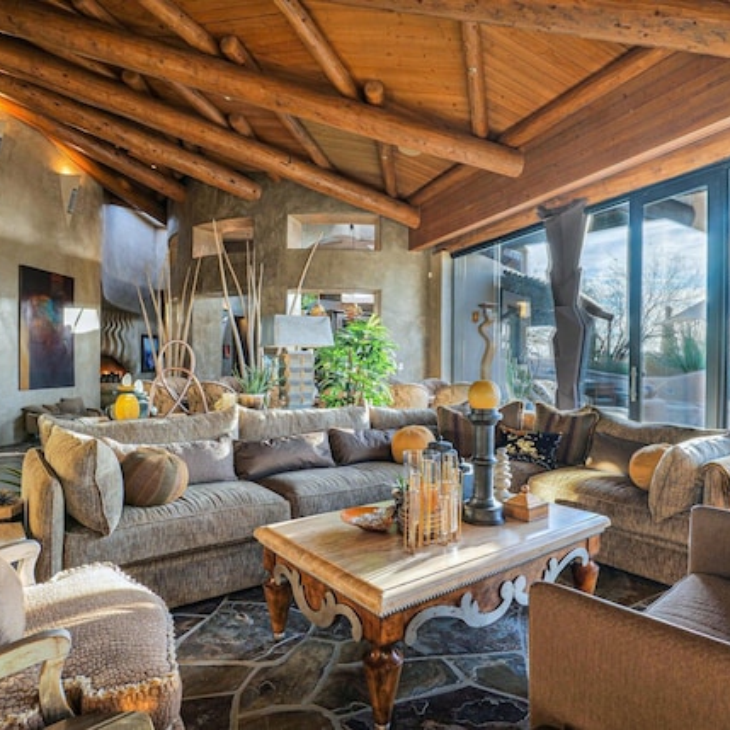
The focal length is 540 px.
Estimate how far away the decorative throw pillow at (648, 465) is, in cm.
317.8
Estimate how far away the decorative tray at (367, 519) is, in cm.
233.6
